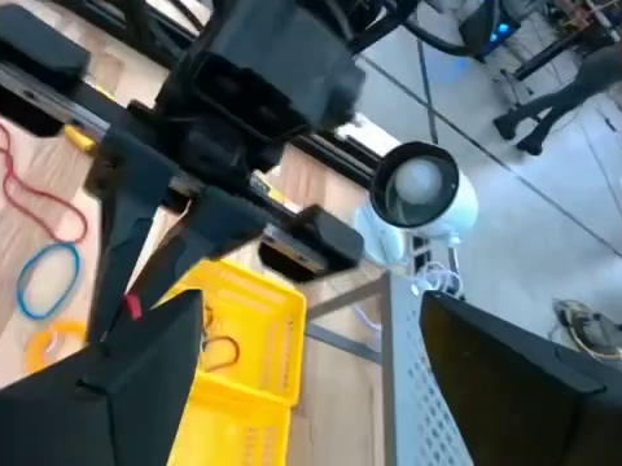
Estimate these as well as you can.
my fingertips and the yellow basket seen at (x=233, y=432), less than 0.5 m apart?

yes

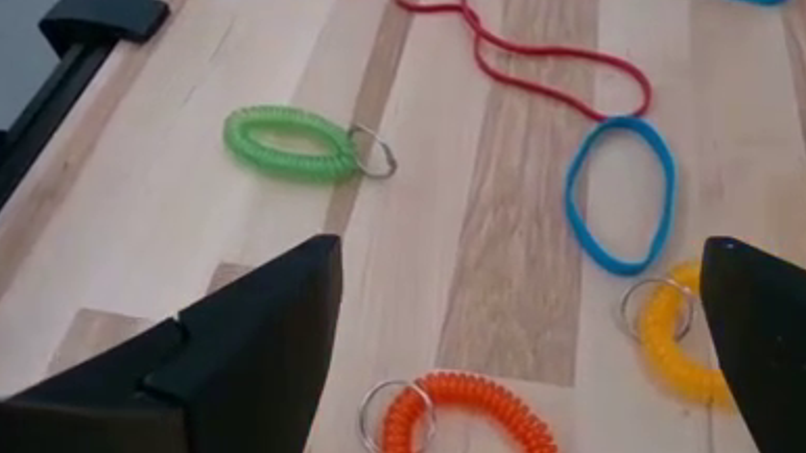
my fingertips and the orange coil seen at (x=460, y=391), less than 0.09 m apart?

no

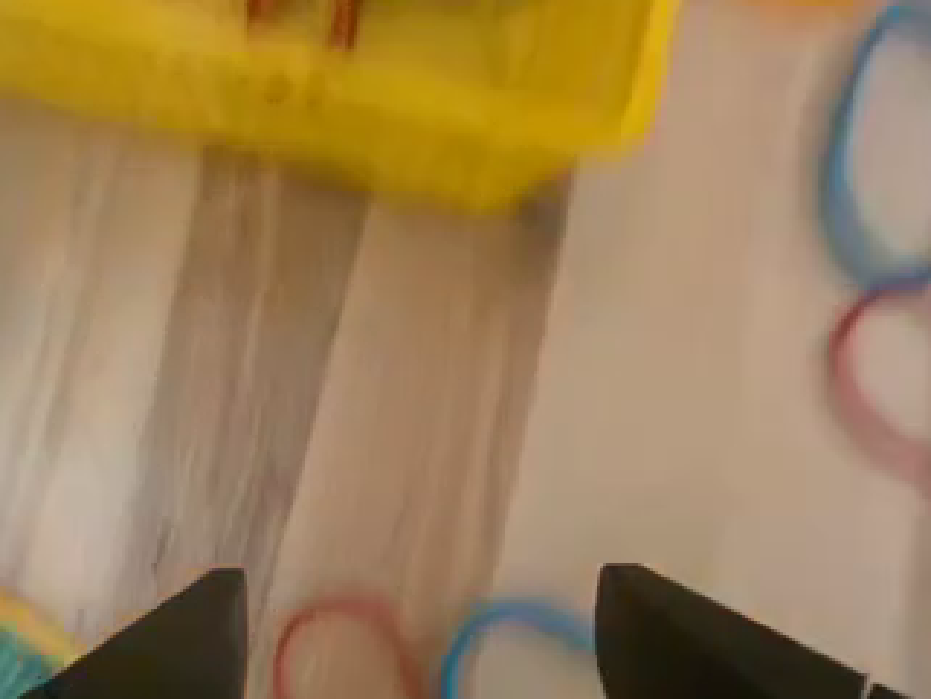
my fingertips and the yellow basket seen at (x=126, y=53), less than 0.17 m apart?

yes

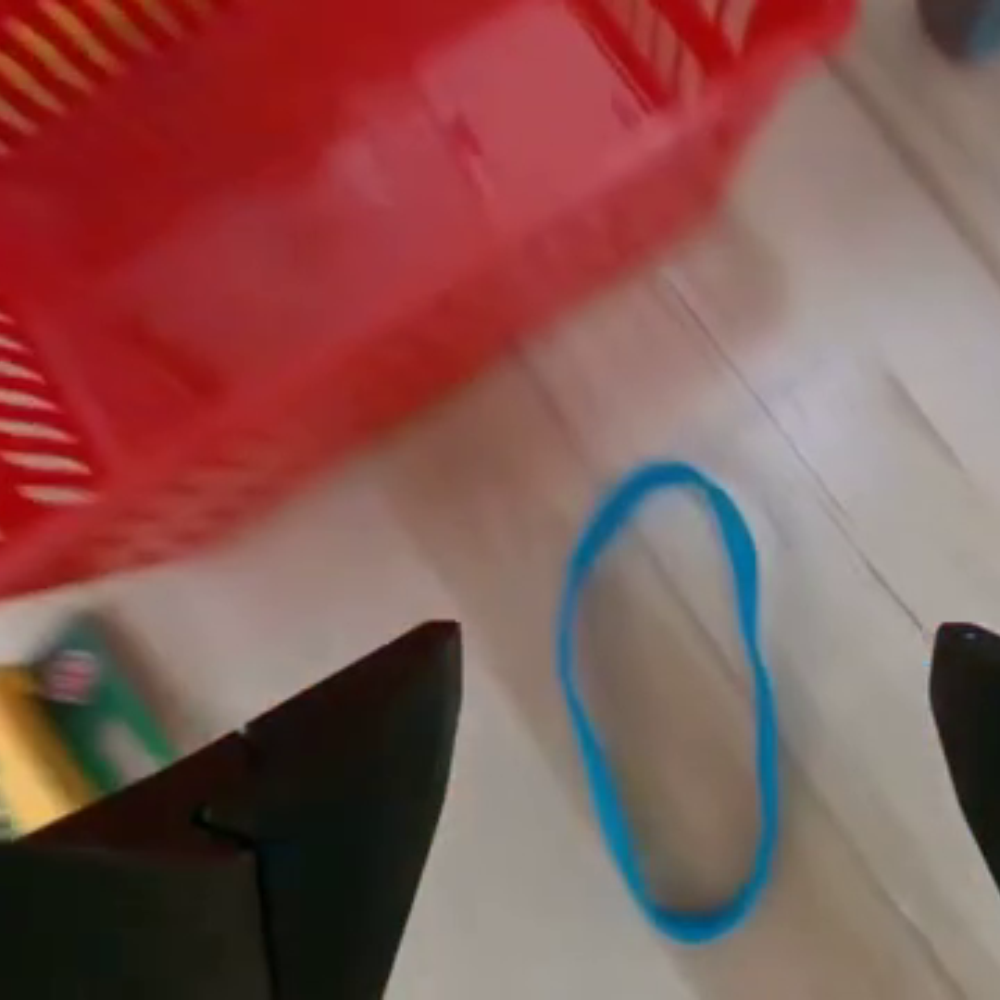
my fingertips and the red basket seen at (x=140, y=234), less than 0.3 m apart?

yes

